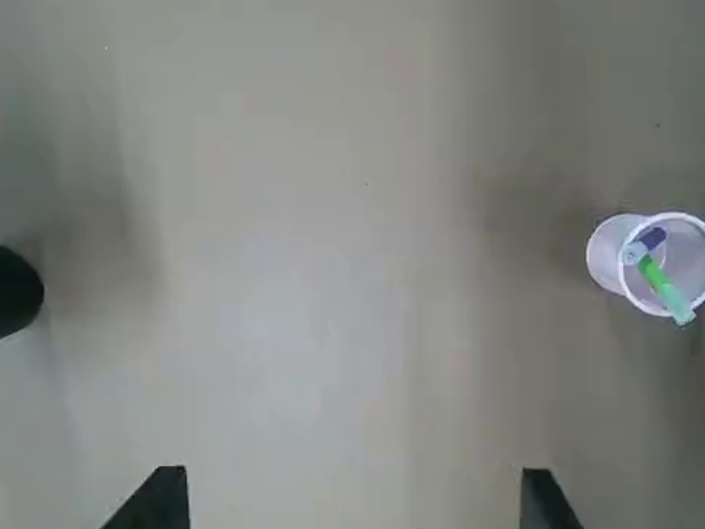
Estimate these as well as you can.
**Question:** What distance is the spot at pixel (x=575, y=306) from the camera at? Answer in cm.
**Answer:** About 57.8 cm from the camera.

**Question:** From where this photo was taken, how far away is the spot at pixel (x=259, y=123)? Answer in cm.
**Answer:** Approximately 58.2 cm.

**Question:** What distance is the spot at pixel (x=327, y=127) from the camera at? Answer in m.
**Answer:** That's 0.577 m.

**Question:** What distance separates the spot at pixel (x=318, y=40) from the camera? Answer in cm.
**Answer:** Maybe 56.8 cm.

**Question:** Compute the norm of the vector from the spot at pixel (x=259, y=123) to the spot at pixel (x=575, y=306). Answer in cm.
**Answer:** Around 37.5 cm.

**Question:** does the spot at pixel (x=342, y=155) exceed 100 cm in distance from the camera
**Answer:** no

